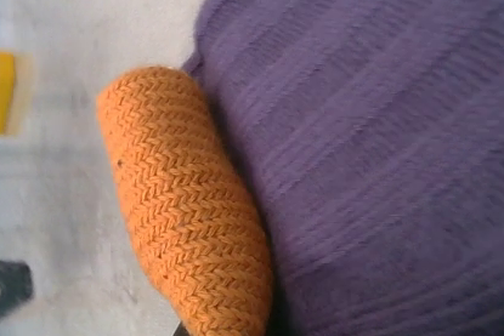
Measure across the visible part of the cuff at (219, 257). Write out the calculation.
Actual size ≈ 2.3 cm
Edge pixels: (151, 281), (267, 241)
Apparent size = √((267 − 151)² + (281 − 241)²) = 123 px
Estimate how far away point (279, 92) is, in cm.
9.8
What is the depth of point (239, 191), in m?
0.092
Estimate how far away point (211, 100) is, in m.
0.120
